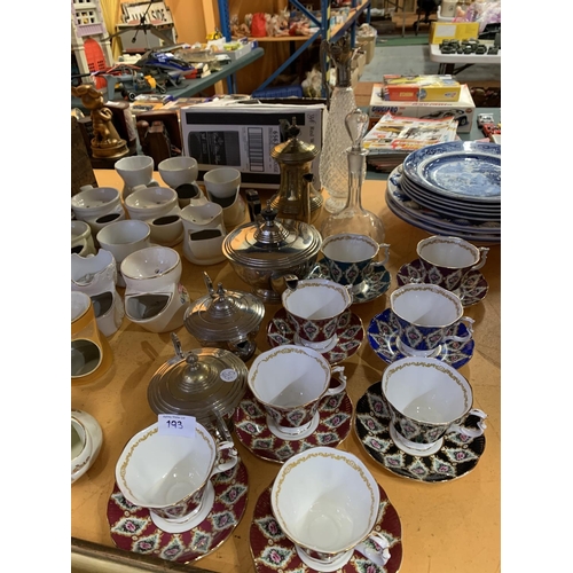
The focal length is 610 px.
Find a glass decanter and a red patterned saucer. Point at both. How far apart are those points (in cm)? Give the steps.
Glass decanter: pixel (335, 124), depth ≈ 108.9 cm
Red patterned saucer: pixel (186, 542), depth ≈ 64.4 cm
Gap across the image ≈ 58.8 cm
Depth gap = 108.9 − 64.4 = 44.5 cm
Distance = √(gap across the image² + depth gap²) = √(58.8² + 44.5²) = 73.7 cm
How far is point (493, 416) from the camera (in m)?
0.751
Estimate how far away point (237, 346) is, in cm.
82.0
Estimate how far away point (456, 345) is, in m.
0.825
